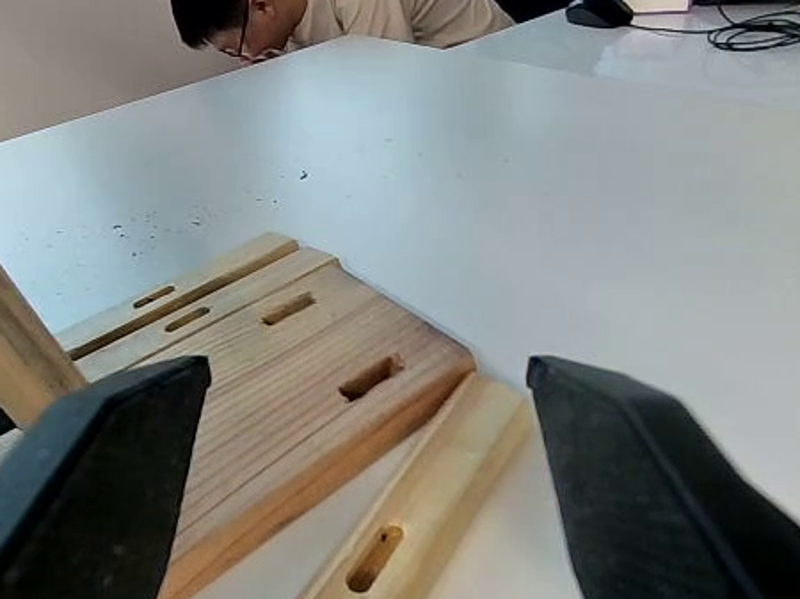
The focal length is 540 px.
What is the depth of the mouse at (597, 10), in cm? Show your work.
True size ~ 9.1 cm
Endpoints: (566, 10), (632, 10)
Apparent size = 632 - 566 = 66 px
Distance from the camera = focal length * true size / apparent size = 540 * 9.1 / 66 = 74.5 cm
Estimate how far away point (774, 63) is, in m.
0.562
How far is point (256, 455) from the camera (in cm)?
24.1
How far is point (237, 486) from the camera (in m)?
0.230
